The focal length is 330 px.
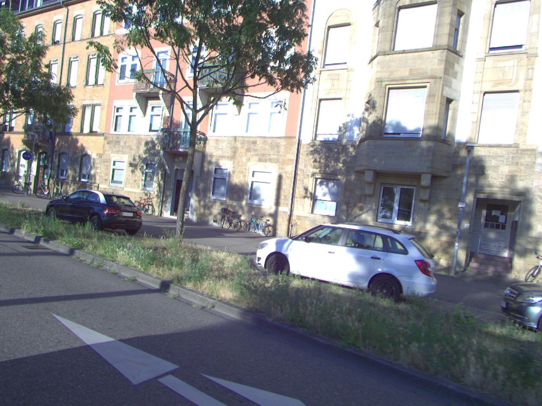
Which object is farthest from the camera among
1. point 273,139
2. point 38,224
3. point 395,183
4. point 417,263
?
point 273,139

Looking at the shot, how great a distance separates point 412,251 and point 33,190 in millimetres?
30858

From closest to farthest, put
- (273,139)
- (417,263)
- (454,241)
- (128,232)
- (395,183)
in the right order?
(417,263) < (128,232) < (454,241) < (395,183) < (273,139)

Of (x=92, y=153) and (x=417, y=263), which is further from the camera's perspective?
(x=92, y=153)

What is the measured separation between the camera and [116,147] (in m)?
23.3

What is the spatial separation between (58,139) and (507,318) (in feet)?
99.0

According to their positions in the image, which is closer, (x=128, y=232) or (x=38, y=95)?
(x=128, y=232)

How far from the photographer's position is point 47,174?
26824 millimetres

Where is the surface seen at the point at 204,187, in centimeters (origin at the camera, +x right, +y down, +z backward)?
(-395, -85, -1972)

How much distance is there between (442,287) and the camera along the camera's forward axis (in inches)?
390

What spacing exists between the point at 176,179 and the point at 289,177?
7.80 metres

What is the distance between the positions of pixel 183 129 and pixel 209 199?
471 centimetres

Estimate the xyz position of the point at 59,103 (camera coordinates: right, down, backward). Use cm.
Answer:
(-936, -425, -1471)

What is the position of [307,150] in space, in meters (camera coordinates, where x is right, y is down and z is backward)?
(1.84, -2.55, -16.97)

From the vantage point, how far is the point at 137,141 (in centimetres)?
2241

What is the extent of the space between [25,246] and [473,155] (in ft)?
50.9

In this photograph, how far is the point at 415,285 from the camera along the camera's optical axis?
6571mm

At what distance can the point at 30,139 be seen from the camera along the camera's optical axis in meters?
26.6

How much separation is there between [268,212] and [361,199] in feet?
15.9

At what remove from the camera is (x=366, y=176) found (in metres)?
14.7

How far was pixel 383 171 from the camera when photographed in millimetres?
14563

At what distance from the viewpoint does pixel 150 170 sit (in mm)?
21826

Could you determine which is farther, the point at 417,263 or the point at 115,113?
the point at 115,113
